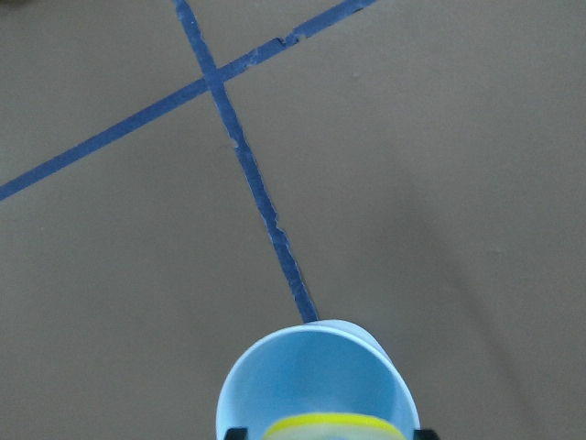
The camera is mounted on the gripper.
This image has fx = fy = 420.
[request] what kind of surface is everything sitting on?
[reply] A plain grey surface marked with blue lines that cross.
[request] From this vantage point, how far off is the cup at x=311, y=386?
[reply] 23.6 cm
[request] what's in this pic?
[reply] A wrist-camera view of a light blue cup on a grey surface with crossing blue lines, with a yellow-green curved rim in front of it at the bottom edge.
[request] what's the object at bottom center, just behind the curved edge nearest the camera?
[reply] It's a light blue cup with its open top showing.
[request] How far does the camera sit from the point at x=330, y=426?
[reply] 14.6 cm
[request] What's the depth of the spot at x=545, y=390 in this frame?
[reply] 21.8 cm
